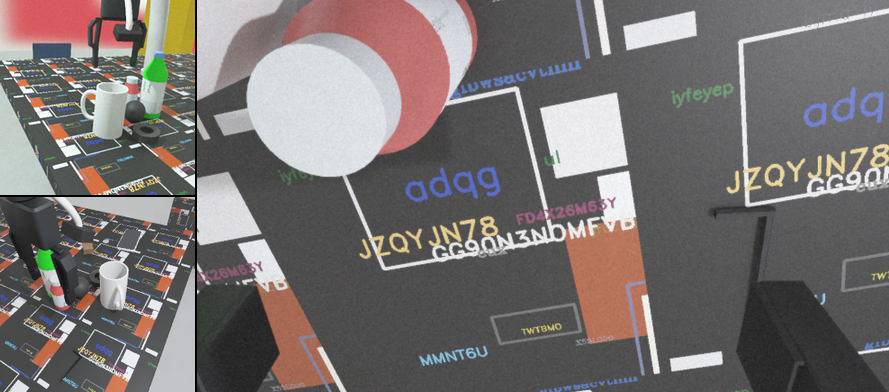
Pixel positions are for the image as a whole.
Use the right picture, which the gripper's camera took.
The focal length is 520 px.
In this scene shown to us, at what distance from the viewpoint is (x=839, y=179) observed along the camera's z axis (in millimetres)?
229

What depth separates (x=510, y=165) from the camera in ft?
0.75

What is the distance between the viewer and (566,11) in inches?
7.86

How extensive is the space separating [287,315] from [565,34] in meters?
0.20

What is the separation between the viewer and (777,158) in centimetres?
22.5

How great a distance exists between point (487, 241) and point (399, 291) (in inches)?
2.14

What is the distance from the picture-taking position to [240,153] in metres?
0.23

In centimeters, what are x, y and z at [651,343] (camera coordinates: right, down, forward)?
(5.7, 7.7, 27.2)

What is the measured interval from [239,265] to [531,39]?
179mm

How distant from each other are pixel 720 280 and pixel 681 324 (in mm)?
32

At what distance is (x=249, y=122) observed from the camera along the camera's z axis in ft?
0.73

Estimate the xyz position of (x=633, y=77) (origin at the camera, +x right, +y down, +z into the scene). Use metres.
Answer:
(0.036, -0.048, 0.210)

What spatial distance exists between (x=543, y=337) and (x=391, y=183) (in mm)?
110

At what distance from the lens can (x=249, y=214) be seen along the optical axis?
0.795 ft

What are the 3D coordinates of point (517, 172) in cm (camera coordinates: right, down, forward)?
(-1.1, -1.0, 23.0)

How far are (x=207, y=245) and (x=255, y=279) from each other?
0.089ft

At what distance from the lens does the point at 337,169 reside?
0.12 m

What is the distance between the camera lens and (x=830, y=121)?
0.22 metres
